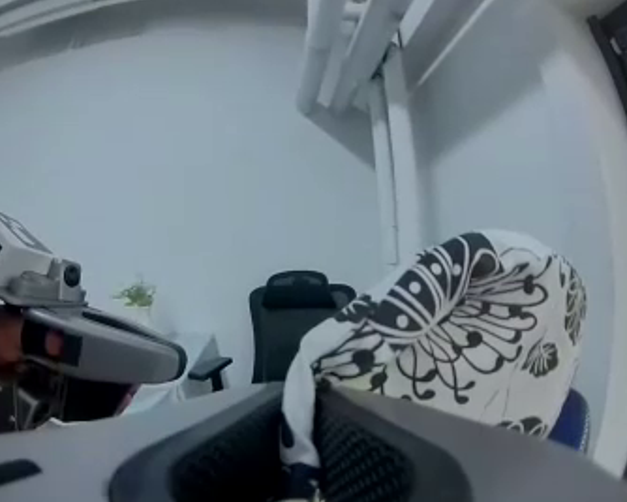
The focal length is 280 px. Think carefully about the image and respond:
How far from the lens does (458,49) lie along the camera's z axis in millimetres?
907

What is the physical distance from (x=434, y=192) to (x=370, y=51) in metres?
0.673

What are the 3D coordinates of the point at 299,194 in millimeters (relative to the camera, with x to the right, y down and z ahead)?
(-77, -315, 1557)

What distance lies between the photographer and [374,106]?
4.108 ft

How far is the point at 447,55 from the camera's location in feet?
3.232

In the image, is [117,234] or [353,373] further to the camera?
[117,234]

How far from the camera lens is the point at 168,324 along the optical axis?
4.580ft

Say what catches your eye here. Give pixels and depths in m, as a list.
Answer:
- fabric (462,316): 0.129 m

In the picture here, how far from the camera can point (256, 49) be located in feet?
5.149

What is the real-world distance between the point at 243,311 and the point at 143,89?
1509mm

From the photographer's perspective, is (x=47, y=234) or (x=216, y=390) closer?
(x=216, y=390)

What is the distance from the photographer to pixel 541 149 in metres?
0.643

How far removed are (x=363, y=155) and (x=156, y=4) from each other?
1.887 m

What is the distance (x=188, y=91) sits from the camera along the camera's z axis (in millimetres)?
1496

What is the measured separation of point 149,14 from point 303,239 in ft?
6.506

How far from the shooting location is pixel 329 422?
3.48 inches

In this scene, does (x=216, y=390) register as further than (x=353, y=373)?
Yes

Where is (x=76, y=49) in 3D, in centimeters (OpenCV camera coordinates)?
(-170.4, -147.2, 138.6)
